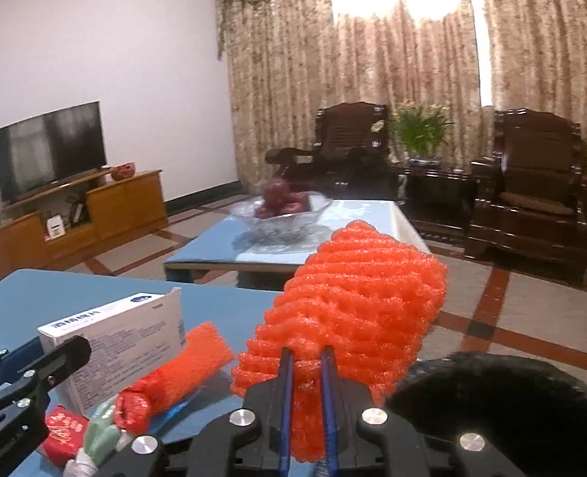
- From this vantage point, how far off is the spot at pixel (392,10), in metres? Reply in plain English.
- Depth: 2.23 m.
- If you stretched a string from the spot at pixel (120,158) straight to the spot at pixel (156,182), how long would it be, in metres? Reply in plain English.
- Somewhere around 0.51 m.
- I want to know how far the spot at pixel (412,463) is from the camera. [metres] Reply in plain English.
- The camera is 0.05 m from the spot at pixel (412,463).
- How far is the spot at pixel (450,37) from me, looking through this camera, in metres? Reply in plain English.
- That's 2.00 m.
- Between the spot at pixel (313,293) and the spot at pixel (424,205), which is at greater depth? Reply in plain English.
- The spot at pixel (424,205), I'd say.
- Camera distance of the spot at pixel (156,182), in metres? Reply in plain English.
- Around 2.97 m.
